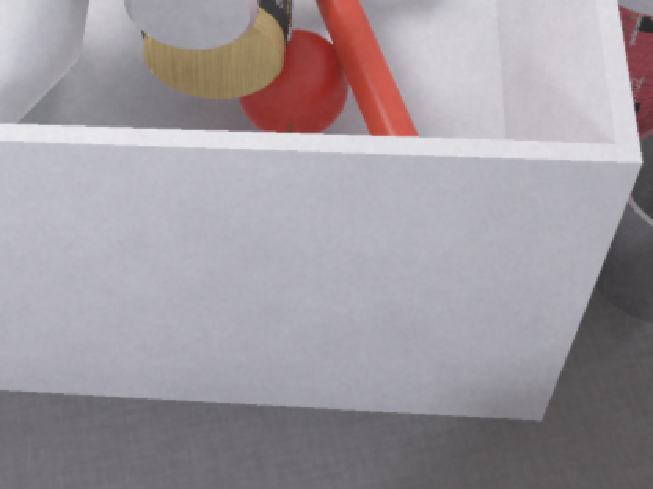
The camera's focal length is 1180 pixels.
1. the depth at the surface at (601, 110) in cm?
48.2 cm
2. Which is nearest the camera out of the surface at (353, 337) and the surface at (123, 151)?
the surface at (123, 151)
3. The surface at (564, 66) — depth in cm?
56.2 cm
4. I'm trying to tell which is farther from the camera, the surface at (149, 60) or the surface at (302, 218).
the surface at (149, 60)
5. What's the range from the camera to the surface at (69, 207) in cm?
48.8 cm
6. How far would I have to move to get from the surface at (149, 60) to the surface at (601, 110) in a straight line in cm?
26.7 cm
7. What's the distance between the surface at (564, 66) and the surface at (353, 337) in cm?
16.1 cm
